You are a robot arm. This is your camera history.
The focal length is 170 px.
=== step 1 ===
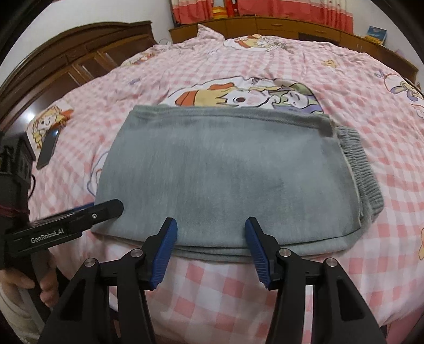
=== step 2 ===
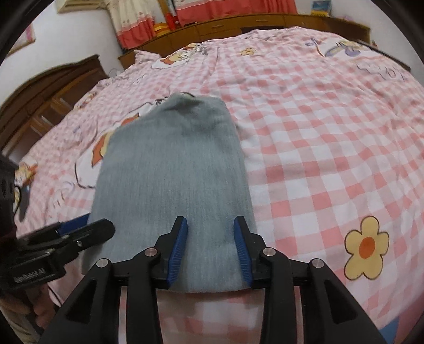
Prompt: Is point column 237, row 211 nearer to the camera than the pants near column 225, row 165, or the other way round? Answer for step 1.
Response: Going with point column 237, row 211.

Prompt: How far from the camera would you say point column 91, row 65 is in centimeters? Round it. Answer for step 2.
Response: Maybe 115 cm.

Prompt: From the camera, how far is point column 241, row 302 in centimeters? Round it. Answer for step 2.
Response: Point column 241, row 302 sits about 9 cm away.

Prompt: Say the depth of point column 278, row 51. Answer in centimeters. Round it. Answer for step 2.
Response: The camera is 39 cm from point column 278, row 51.

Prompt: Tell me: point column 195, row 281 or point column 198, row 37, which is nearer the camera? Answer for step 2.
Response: The nearer one is point column 195, row 281.

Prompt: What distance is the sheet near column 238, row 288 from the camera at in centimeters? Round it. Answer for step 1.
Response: Close to 11 cm.

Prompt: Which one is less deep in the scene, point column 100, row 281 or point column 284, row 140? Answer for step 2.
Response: Point column 100, row 281, by the look of it.

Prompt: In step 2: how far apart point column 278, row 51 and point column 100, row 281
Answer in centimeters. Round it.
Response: About 60 cm apart.

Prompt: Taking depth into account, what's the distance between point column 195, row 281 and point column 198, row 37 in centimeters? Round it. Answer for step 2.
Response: Approximately 232 cm.

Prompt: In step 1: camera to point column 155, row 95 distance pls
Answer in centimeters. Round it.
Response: I'd estimate 38 cm.

